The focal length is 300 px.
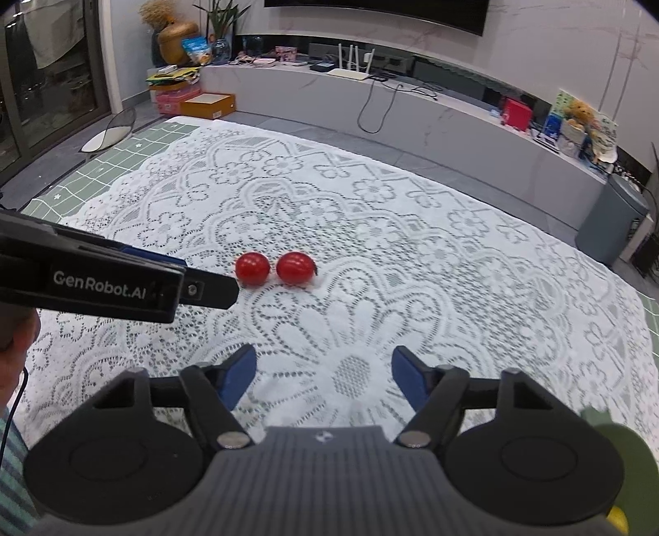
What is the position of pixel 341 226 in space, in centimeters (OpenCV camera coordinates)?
(1.9, -5.9, 35.4)

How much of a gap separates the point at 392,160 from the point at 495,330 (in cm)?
124.4

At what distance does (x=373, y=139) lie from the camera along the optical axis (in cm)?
144.7

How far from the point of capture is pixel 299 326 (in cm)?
26.2

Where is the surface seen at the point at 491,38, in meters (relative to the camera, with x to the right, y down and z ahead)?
(0.813, -1.158, 0.989)

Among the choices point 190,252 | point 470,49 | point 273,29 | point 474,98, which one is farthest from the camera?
point 273,29

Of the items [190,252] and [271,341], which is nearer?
[271,341]

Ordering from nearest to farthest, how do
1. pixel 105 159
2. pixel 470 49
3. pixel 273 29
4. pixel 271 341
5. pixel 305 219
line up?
pixel 271 341
pixel 305 219
pixel 105 159
pixel 470 49
pixel 273 29

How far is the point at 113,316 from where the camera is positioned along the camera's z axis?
0.088 m

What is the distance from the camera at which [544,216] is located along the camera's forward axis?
3.972ft

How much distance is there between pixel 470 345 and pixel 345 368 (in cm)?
12.1

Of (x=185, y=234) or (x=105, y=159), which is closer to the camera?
(x=185, y=234)

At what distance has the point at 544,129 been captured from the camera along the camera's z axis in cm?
114.7

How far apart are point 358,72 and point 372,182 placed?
1.330m

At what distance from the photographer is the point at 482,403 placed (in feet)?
0.241

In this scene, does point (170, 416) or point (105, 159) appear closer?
point (170, 416)

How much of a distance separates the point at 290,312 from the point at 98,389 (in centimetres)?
19.0

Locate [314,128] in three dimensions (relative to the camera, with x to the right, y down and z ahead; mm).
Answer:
(-51, -798, 1524)

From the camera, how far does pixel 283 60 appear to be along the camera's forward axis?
1541 mm

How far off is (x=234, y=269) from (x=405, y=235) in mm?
194

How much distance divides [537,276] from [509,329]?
0.112m

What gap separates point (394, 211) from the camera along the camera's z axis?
38.2 centimetres

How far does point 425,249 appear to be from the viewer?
34.0cm
